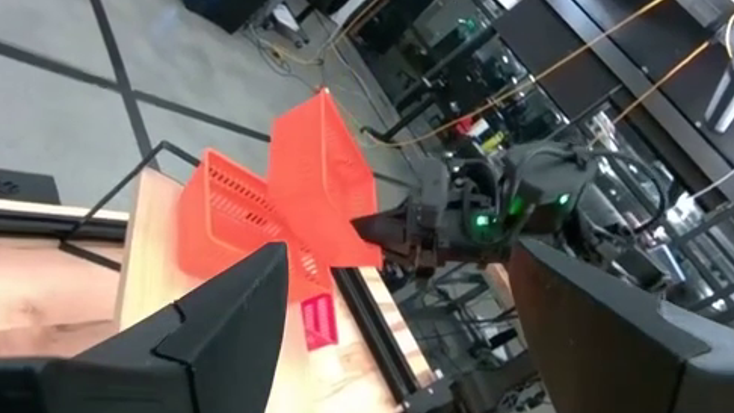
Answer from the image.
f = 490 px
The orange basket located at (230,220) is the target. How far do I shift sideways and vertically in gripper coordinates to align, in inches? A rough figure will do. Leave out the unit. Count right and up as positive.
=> [-6, -6]
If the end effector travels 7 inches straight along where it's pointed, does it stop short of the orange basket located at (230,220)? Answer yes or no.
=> yes
